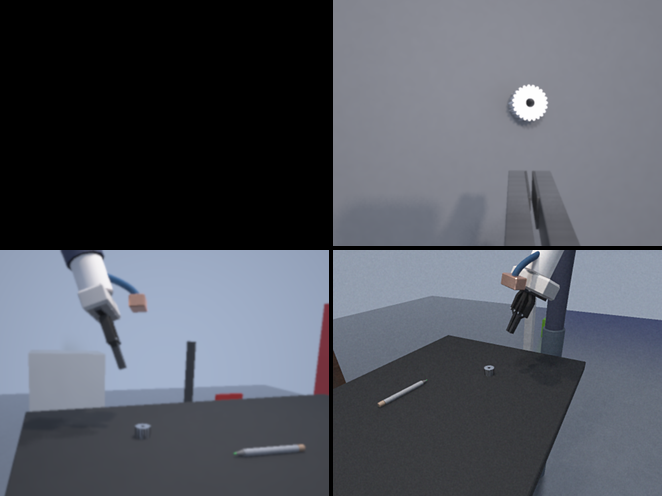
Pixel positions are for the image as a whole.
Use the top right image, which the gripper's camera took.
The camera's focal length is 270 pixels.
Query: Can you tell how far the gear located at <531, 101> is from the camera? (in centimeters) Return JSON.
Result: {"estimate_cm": 22.4}
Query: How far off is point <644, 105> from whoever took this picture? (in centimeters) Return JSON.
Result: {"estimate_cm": 25.6}
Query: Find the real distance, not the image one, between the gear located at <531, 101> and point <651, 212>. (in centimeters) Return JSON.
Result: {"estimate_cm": 14.9}
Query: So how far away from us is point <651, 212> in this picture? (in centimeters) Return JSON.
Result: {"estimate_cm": 25.3}
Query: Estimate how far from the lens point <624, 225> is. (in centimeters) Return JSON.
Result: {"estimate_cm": 24.8}
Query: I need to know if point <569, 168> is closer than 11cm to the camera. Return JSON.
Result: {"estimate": false}
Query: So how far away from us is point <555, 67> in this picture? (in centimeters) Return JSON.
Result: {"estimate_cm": 24.2}
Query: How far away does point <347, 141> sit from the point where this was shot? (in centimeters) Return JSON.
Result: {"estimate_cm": 21.1}
